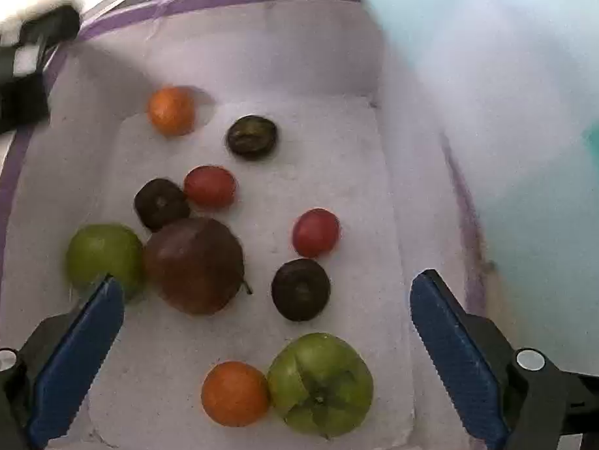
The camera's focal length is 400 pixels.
Is a gripper opening of 1 inch wide enough to fit around the big dark-red fruit at (x=194, y=265)? (yes/no)
no
Ignoring left and right, is the white bin at (x=59, y=104) up or down from the big dark-red fruit at (x=194, y=265) in the picture?
up
To bring the white bin at (x=59, y=104) to the big dark-red fruit at (x=194, y=265), is the motion to the right or to the left in the image?
right
